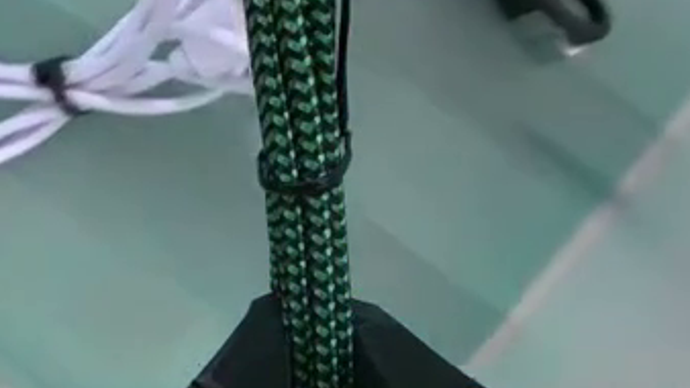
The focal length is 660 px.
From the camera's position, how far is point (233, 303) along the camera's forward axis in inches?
7.10

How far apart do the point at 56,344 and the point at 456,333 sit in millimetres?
113

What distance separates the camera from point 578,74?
171mm

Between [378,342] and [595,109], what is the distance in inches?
4.28

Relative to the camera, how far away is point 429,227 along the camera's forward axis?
177 mm

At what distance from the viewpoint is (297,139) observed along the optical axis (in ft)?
0.278

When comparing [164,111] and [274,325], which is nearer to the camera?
[274,325]

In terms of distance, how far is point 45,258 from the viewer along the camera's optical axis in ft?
0.575

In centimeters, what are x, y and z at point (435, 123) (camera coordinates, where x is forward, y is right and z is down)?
(17.2, 2.2, -1.8)

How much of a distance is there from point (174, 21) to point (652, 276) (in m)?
0.137

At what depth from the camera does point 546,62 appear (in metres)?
0.170

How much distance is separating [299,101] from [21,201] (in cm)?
12.1

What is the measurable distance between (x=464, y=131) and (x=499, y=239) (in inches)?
1.17

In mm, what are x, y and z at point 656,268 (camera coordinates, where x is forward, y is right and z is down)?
(181, 79, 19)

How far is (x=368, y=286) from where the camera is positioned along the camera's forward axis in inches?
7.08

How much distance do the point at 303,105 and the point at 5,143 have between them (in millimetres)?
111

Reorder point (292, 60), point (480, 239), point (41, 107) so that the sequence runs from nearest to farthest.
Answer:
1. point (292, 60)
2. point (41, 107)
3. point (480, 239)

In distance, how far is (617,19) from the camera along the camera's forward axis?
0.169 m

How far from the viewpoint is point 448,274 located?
180 millimetres

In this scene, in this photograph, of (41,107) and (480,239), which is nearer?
(41,107)

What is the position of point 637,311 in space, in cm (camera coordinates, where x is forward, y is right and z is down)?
(18.4, 7.6, 3.1)

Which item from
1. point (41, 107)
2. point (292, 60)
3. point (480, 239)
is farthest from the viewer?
point (480, 239)

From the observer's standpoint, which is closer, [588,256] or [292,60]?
[292,60]
